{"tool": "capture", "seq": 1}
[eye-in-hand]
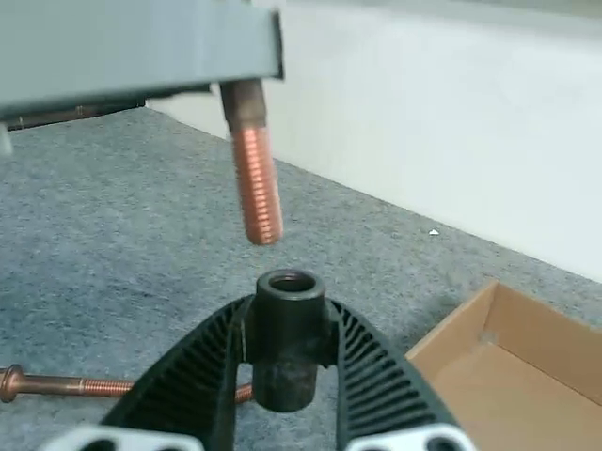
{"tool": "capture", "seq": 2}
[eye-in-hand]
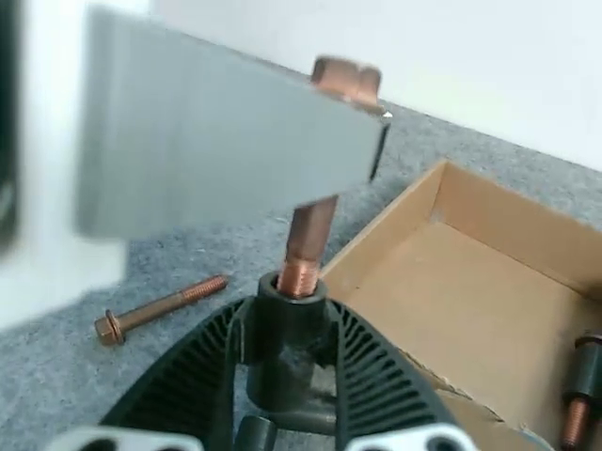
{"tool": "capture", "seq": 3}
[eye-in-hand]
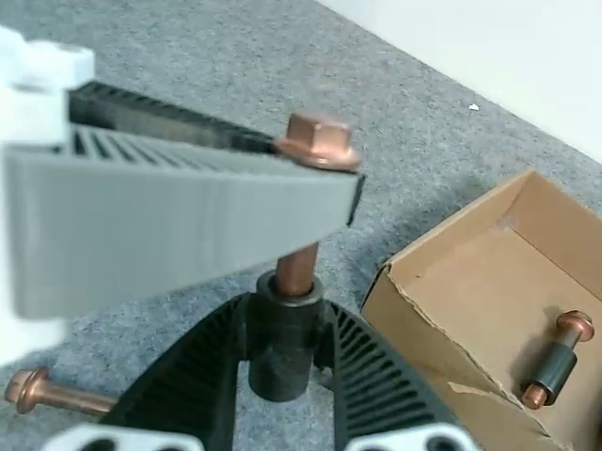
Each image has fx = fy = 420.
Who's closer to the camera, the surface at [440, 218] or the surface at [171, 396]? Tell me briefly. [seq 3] Looks like the surface at [171, 396].
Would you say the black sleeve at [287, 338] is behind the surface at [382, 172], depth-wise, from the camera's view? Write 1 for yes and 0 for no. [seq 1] 0
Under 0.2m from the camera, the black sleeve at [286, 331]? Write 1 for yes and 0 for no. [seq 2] 1
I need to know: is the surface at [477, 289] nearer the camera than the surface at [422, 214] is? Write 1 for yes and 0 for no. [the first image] 1
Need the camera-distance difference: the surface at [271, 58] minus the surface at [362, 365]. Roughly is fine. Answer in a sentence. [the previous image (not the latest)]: The surface at [271, 58] sits 0.43m further back.
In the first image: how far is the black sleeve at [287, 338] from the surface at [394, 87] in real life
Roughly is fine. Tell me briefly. 0.43m
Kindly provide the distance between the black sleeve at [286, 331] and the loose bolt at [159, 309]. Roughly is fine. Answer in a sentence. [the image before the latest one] It comes to 0.16m.
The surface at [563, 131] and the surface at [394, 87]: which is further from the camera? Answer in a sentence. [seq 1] The surface at [394, 87] lies farther out.
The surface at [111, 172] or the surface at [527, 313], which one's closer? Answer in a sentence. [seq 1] The surface at [527, 313] is nearer the lens.
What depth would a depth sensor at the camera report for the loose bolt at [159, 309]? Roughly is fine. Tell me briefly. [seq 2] Roughly 0.24m.
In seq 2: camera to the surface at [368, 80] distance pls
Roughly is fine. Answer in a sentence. It's 0.09m away.
